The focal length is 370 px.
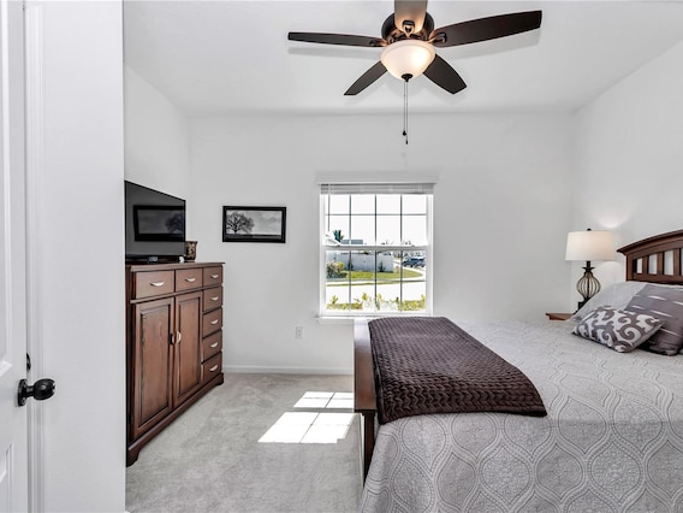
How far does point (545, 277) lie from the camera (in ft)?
11.7

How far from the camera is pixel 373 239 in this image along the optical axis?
376 centimetres

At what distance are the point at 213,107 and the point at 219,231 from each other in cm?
119

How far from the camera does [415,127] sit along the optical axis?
360cm

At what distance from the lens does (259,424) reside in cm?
260

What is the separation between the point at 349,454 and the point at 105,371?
57.6 inches

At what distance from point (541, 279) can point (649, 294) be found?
1576 millimetres

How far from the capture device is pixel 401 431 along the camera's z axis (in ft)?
3.93

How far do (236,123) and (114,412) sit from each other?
9.83 feet

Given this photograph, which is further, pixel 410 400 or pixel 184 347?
pixel 184 347

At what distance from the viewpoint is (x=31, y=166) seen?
3.46 feet

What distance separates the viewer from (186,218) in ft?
12.2

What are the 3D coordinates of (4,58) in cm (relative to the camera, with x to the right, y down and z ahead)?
(-62, -36, 69)

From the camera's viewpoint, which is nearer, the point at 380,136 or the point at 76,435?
the point at 76,435

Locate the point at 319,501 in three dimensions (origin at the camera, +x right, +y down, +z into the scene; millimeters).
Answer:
(-109, 1212, 1817)

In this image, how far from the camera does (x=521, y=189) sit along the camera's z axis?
3.57 m

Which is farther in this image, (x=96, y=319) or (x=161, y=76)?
(x=161, y=76)

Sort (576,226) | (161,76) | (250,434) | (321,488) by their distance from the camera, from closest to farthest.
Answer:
(321,488), (250,434), (161,76), (576,226)

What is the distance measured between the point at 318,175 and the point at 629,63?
2.63m

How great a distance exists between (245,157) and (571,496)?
3.56 meters

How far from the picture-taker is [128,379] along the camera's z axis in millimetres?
2169

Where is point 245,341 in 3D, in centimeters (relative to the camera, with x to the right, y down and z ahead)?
(-97, 86, 374)

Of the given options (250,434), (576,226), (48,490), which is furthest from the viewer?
(576,226)
